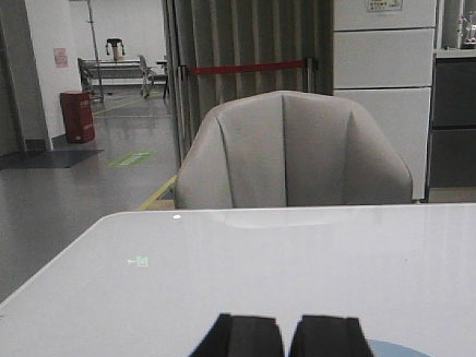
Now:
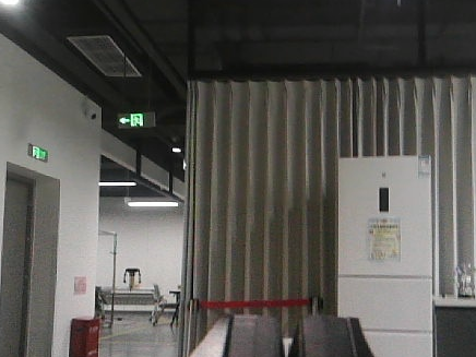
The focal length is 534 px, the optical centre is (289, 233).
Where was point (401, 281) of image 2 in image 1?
[401, 32]
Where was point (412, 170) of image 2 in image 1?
out of view
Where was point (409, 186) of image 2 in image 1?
out of view
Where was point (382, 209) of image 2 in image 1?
out of view
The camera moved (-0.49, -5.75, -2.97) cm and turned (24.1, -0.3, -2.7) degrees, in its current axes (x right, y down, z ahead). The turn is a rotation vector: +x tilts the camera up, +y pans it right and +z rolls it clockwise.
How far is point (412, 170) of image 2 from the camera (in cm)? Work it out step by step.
In image 1: out of view, so can't triangulate
Depth ≈ 345.0 cm
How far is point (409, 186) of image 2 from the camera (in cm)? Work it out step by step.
In image 1: out of view, so can't triangulate
Depth ≈ 344.4 cm
